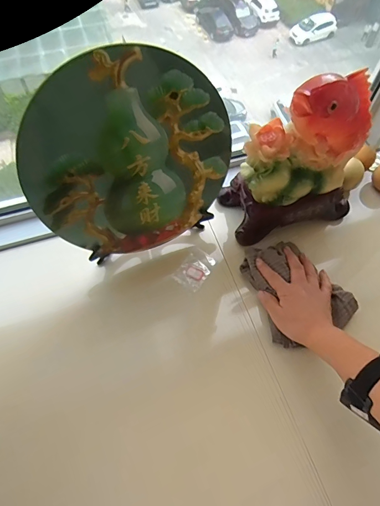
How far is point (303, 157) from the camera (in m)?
0.48
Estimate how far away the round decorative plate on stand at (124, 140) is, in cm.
50.3
